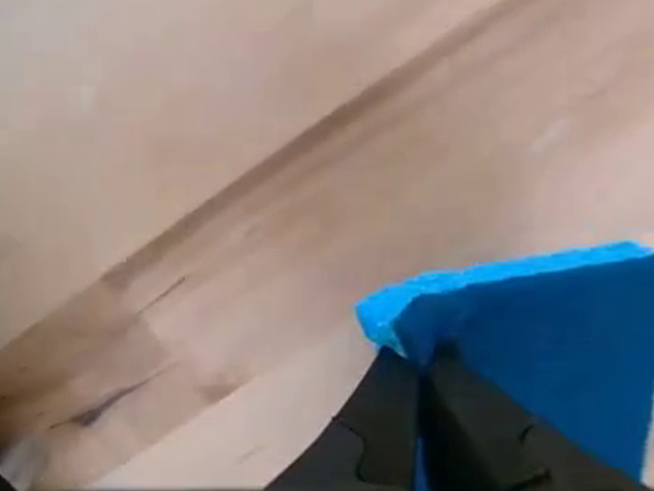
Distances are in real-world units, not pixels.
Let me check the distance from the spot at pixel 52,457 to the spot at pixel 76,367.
0.030 m
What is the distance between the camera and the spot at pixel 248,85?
0.146 m
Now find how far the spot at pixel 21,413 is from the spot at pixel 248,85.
0.109 m
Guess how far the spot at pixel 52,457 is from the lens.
0.170 m
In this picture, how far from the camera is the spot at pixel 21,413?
0.166 m
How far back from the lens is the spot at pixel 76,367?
0.164 m
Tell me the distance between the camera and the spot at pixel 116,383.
0.166 m
